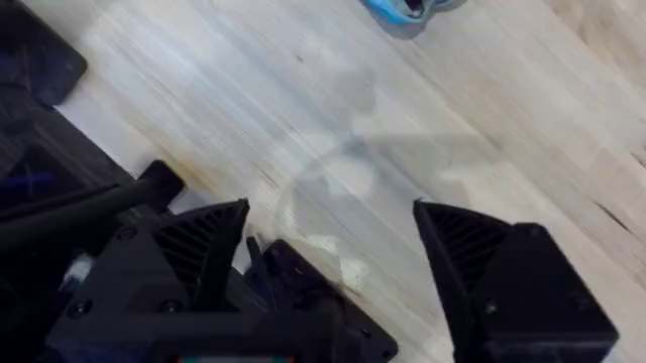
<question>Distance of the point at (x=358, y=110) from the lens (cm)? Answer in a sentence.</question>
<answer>Measured from the camera, the point at (x=358, y=110) is 41.2 cm away.</answer>
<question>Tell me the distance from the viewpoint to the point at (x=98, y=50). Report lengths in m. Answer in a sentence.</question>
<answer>The camera is separated from the point at (x=98, y=50) by 0.424 m.</answer>
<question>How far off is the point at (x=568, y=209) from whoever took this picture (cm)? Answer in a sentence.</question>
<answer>The range from the camera to the point at (x=568, y=209) is 41.2 cm.</answer>
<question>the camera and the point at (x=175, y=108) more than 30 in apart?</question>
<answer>Nope</answer>
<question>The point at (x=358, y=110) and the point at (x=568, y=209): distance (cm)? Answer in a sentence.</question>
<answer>Taking depth into account, the point at (x=358, y=110) and the point at (x=568, y=209) are 25.9 cm apart.</answer>
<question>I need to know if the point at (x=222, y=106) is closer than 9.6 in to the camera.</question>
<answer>Nope</answer>
